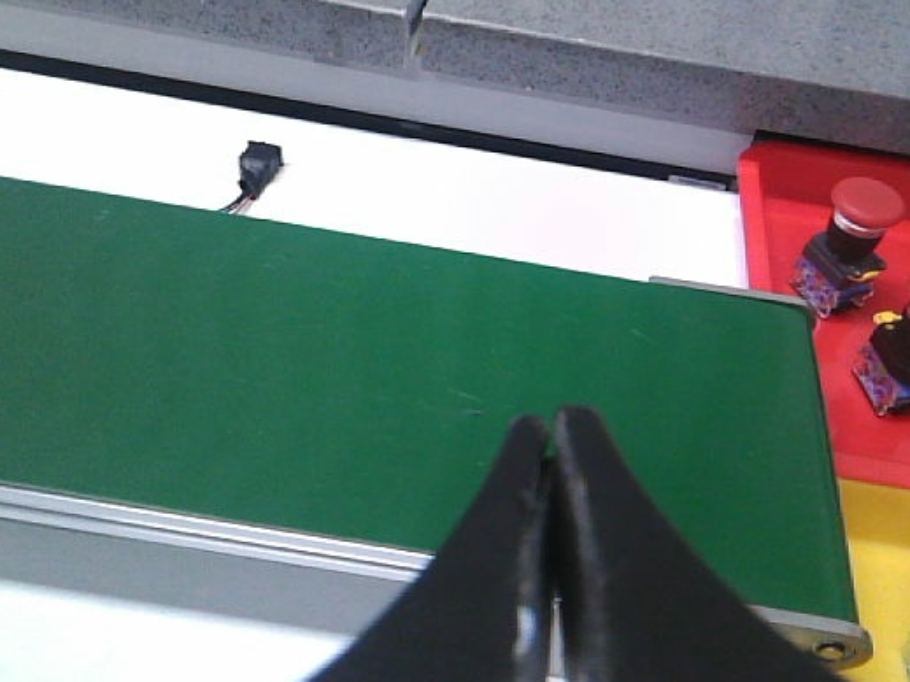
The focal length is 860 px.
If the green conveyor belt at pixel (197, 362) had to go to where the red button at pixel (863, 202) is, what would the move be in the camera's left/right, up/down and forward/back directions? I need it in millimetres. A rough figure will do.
304 millimetres right / 69 millimetres up / 113 millimetres forward
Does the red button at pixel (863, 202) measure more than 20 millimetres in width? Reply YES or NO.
YES
